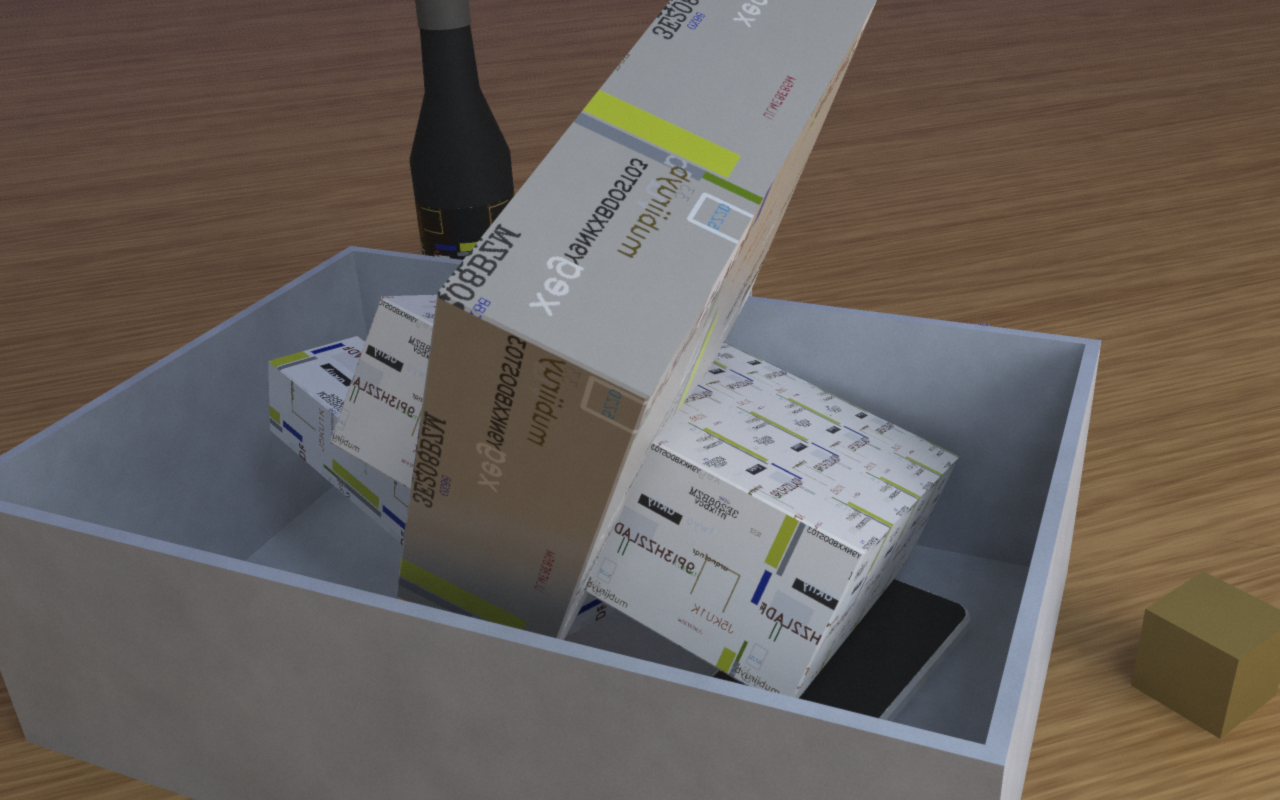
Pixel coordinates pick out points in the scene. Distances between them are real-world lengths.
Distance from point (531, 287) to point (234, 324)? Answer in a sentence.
That's roughly 31.4 centimetres.

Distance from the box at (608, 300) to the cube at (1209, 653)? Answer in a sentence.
That's roughly 30.1 centimetres.

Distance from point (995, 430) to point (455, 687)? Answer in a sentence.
That's roughly 28.4 centimetres.

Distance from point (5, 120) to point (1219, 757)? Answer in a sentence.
That's roughly 141.1 centimetres.

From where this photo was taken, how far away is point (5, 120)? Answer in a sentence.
It's 140.8 centimetres away.

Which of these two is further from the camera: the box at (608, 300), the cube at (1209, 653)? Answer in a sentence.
The cube is the more distant one.

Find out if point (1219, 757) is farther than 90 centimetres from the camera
no

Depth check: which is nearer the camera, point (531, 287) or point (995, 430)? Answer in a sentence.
That's point (531, 287).

